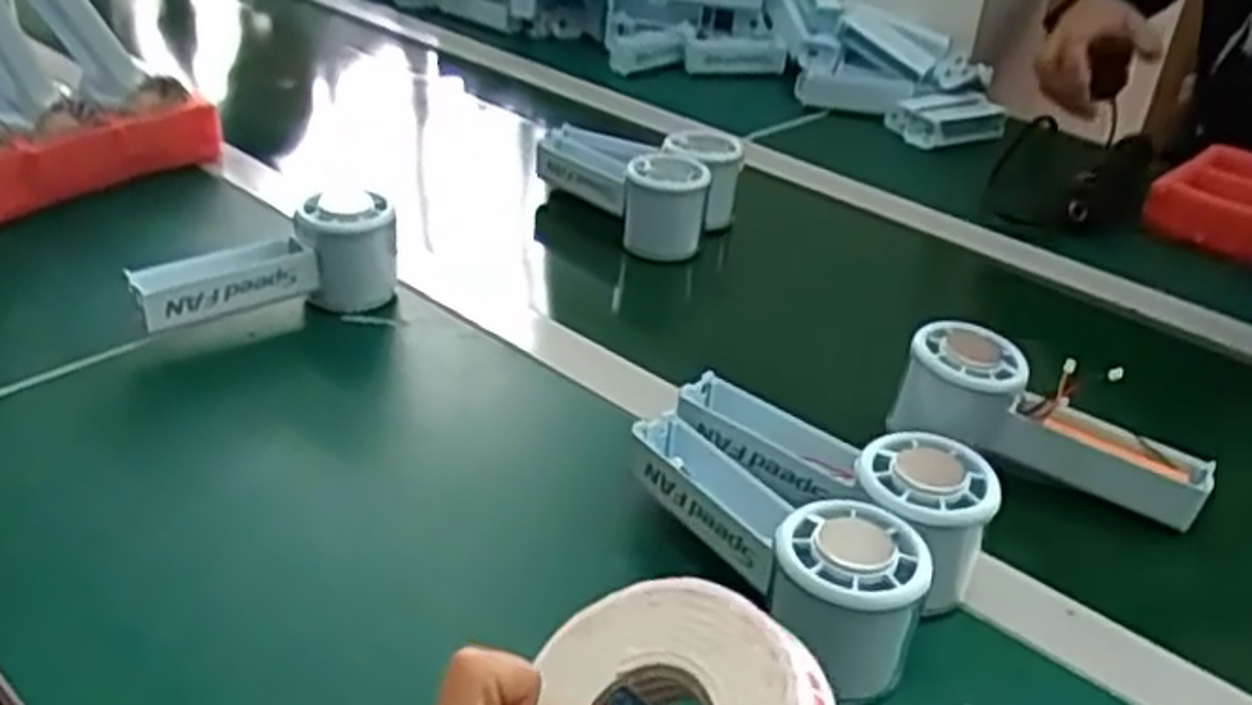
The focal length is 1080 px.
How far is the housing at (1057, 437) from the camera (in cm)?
54.9
